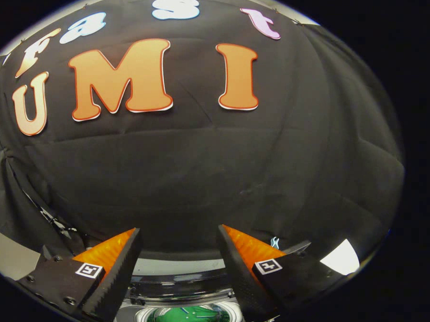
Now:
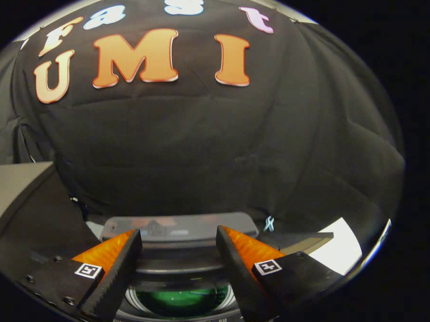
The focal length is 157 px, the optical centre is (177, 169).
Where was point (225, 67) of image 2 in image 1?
[229, 87]
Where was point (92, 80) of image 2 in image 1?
[70, 111]
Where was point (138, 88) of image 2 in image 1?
[126, 120]
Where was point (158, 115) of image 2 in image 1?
[152, 152]
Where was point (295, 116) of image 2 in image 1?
[305, 139]
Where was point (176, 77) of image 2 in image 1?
[170, 104]
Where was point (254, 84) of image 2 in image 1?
[263, 105]
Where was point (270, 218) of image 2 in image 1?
[276, 238]
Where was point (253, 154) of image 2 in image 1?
[259, 185]
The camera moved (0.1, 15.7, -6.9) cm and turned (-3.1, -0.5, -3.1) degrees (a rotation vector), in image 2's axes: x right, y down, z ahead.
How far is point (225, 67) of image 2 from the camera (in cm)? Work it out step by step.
Match in image 1: (229, 87)
Lens distortion: too large to triangulate
Depth ≈ 50.7 cm
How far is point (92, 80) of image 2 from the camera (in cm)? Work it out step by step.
Match in image 1: (70, 111)
Lens distortion: too large to triangulate
Depth ≈ 51.1 cm
